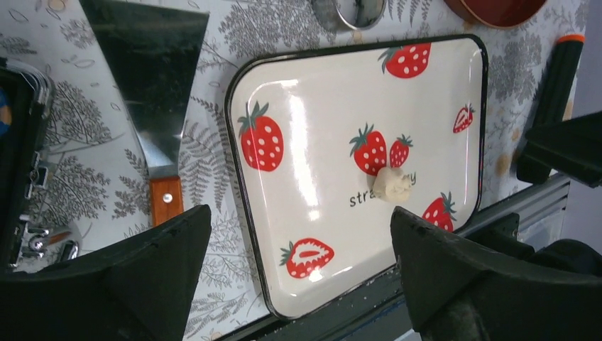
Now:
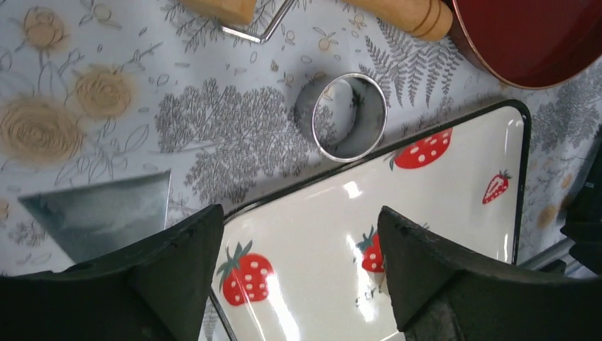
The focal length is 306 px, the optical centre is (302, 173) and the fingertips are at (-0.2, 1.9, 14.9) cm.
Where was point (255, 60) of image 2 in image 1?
out of view
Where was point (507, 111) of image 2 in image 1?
[471, 45]
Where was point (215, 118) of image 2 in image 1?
out of view
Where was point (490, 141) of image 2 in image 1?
[458, 73]
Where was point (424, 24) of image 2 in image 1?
out of view
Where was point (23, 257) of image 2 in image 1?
[68, 56]
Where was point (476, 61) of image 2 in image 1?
out of view
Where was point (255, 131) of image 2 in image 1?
[280, 1]
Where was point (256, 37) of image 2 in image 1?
out of view
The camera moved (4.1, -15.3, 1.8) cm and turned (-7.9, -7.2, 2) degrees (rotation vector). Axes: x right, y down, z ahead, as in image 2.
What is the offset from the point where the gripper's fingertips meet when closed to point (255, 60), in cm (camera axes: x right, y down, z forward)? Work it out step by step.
In image 1: out of view, so can't triangulate
Depth by eye: about 20.5 cm
Right of the camera = (x - centre x) * depth / focal length = (255 - 302) * 20.5 / 306 = -3.1 cm
Down from the camera = (y - centre y) * depth / focal length = (60 - 173) * 20.5 / 306 = -7.6 cm
From the fingertips = (right, down, depth) - fingertips = (-3.1, -7.6, 20.5) - (-0.2, 1.9, 14.9) = (-2.9, -9.5, 5.6) cm
If I closed now, would that point be between the fingertips? no
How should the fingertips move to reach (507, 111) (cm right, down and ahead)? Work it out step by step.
In image 1: (471, 45)
Lens distortion: small
Without the rotation = (471, 45) rotated by (7.9, 7.2, -2) degrees = (535, -30)
Shift in y = -30 - 111 = -141 px
Pixels from centre = -30 - 173 = -203 px
Depth = (focal length * move down - pixels from centre * move ahead) / shift = (306 * (-15.3) - (-203) * 1.8) / (-141) = (-4681.8 - (-365.4)) / (-141) = -4316.4 / (-141) = 30.6 cm
Right of the camera: about 20.8 cm
Down from the camera: about -6.3 cm
From the fingertips = (right, down, depth) - fingertips = (20.8, -6.3, 30.6) - (-0.2, 1.9, 14.9) = (21.0, -8.2, 15.7) cm
If I closed now, would that point be between the fingertips? no
